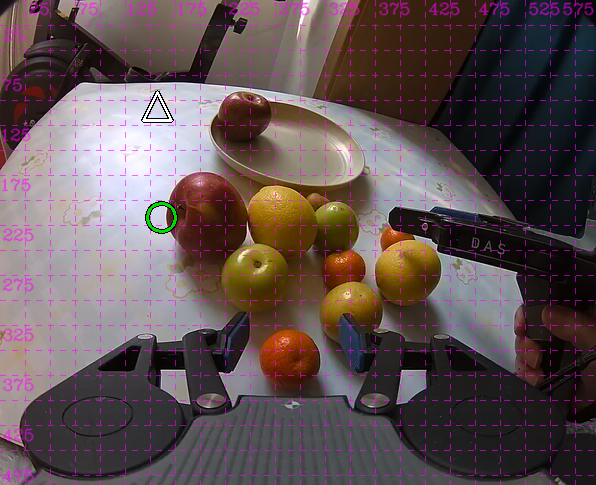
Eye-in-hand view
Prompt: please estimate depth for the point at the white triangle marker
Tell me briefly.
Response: It's about 14 inches away.

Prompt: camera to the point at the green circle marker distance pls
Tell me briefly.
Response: That's 9 inches.

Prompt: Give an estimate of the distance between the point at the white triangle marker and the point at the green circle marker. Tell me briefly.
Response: About 9 inches, straight-line.

